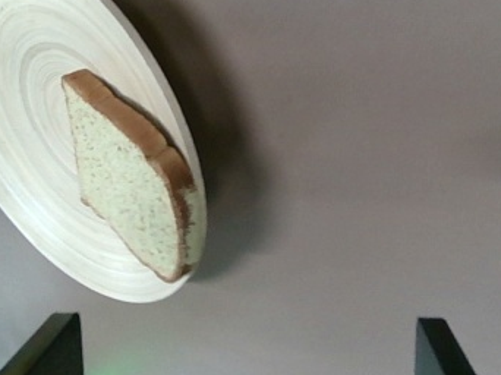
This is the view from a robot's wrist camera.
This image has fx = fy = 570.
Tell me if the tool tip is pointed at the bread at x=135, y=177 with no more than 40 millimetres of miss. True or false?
false
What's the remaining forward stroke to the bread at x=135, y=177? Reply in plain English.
The remaining forward travel before the fingers are even with the bread at x=135, y=177 is 19.1 centimetres.
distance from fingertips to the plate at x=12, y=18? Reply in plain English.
Right now, the plate at x=12, y=18 is 32.8 centimetres from the gripper tips.
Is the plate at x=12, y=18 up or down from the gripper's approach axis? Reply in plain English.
In the gripper frame, pointing straight at the plate at x=12, y=18 requires the gripper to move up.
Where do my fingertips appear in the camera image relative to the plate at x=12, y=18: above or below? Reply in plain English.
In the camera image, the fingertips are below the plate at x=12, y=18.
